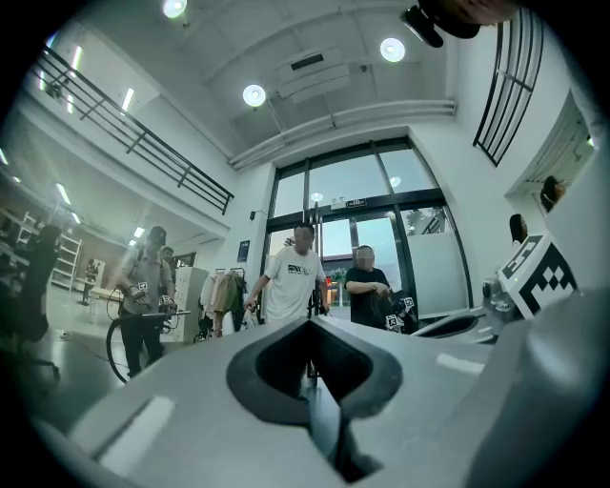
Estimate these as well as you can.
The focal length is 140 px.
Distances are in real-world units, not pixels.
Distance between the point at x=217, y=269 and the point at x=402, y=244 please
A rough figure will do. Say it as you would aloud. three hundred twenty-three centimetres
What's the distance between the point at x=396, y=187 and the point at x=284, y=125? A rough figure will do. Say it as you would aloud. three hundred twenty-four centimetres
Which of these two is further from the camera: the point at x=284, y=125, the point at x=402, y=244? the point at x=284, y=125
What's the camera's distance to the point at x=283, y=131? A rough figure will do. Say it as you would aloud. two hundred ninety-five centimetres
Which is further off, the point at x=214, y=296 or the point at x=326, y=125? the point at x=326, y=125
